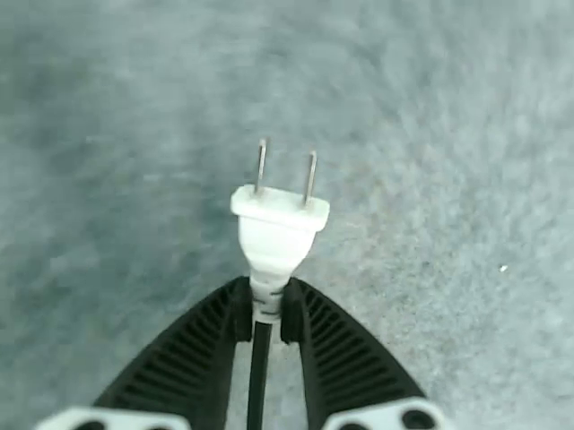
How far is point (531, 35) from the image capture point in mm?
127

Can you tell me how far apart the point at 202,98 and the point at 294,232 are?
0.209 feet

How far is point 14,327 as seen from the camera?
0.568ft

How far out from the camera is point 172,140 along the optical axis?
0.15m

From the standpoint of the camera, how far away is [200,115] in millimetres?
143

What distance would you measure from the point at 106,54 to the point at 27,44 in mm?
31

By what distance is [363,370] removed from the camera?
0.09 meters

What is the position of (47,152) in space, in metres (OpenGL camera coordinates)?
(-0.095, 0.024, -0.154)

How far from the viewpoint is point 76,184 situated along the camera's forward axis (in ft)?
0.51

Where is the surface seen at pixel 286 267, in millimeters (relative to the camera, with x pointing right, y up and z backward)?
(-3, -15, -119)

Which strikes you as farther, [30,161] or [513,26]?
[30,161]

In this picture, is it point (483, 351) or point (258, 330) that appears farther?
point (483, 351)

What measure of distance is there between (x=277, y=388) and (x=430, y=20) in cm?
14.9

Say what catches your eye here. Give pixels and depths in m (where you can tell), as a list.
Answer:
- white two-prong plug (277, 220): 0.110 m
- prongs (261, 166)

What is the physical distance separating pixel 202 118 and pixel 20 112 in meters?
0.07

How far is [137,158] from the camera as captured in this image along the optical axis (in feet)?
0.49

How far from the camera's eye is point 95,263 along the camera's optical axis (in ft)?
0.53
